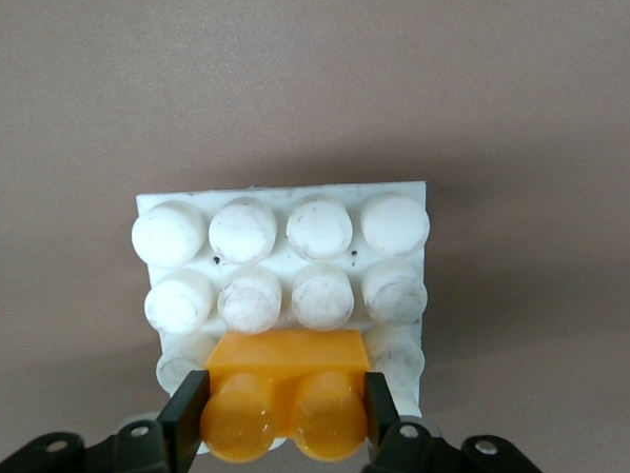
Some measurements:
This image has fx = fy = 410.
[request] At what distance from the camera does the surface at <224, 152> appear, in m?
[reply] Approximately 0.181 m.
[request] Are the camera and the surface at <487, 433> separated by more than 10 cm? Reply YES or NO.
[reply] YES.
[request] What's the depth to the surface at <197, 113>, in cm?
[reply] That's 17.6 cm.
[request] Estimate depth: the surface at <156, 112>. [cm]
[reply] About 17.5 cm.
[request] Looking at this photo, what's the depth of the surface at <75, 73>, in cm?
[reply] Roughly 17.0 cm.
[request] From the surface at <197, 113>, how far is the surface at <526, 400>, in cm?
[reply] ~22.3 cm
